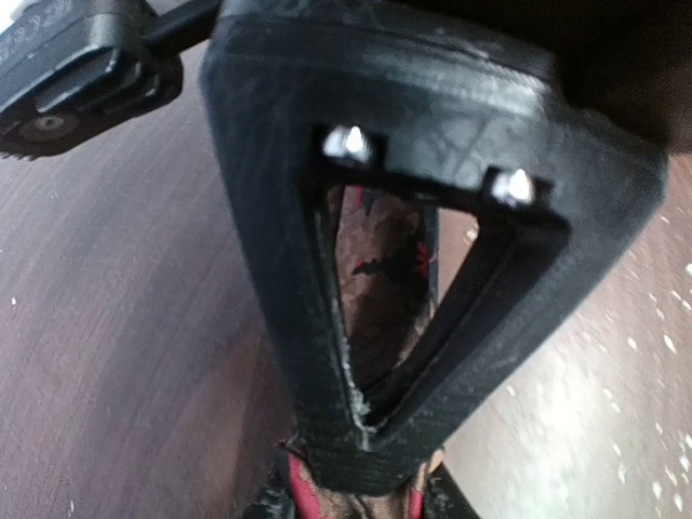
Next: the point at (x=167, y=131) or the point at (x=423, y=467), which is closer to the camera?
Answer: The point at (x=423, y=467) is closer.
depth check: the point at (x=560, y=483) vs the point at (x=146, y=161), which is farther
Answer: The point at (x=146, y=161), I'd say.
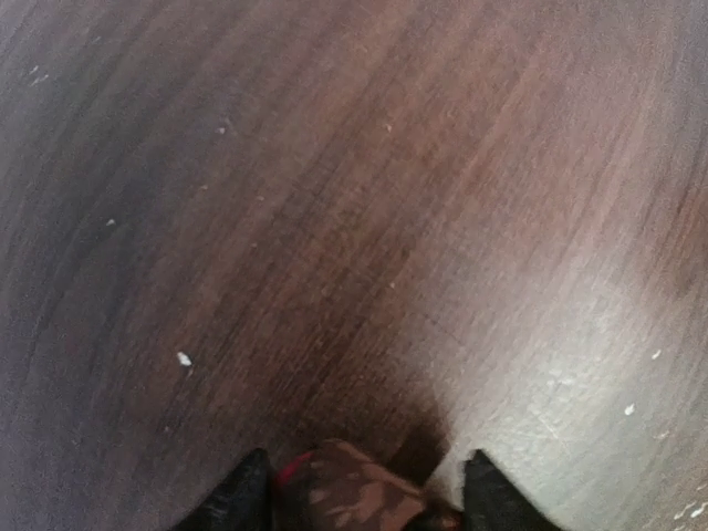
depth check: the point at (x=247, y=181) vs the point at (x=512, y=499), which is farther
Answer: The point at (x=247, y=181), I'd say.
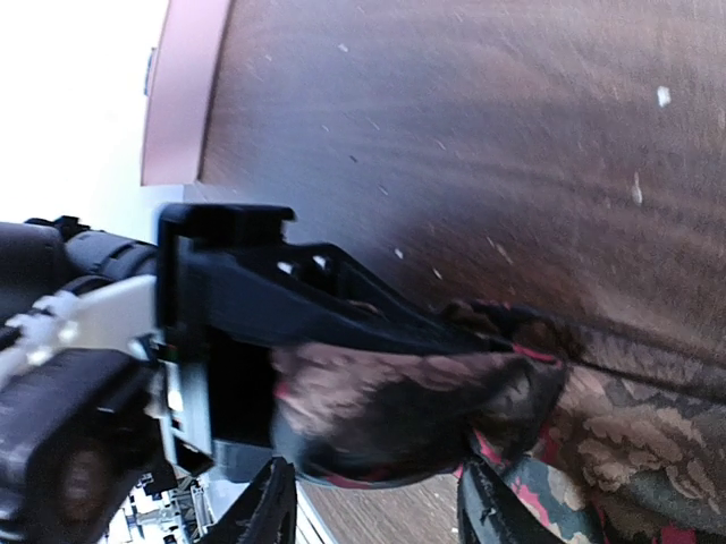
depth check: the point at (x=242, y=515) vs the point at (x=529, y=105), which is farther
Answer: The point at (x=529, y=105), I'd say.
